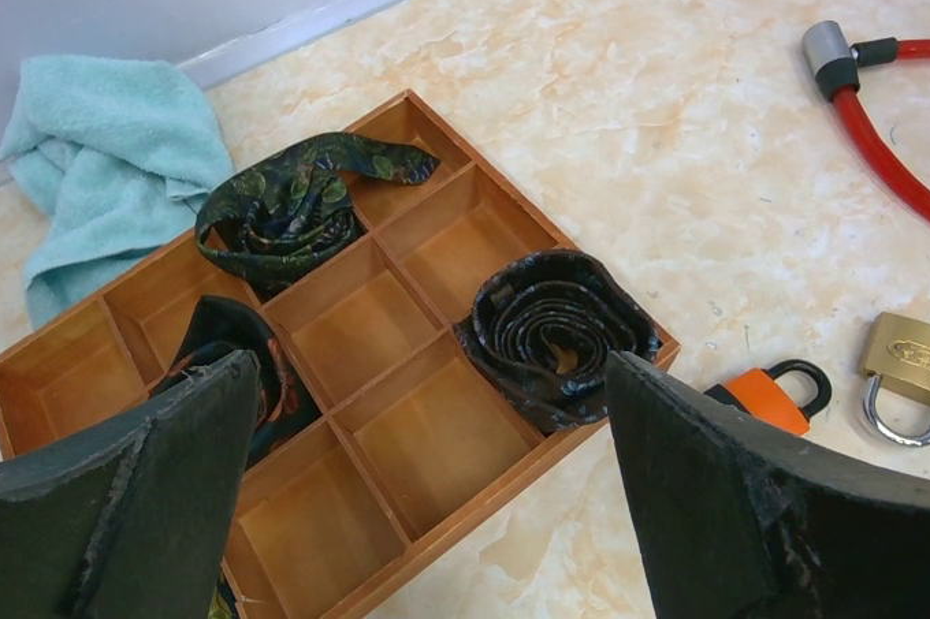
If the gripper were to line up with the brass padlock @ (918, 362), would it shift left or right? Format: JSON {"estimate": "right"}
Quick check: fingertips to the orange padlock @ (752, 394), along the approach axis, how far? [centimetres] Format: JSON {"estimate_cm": 8.3}
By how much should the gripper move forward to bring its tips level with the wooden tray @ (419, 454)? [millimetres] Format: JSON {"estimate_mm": 71}
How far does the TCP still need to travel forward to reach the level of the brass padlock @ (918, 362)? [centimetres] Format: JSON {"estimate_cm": 9.4}
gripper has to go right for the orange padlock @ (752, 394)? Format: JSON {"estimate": true}
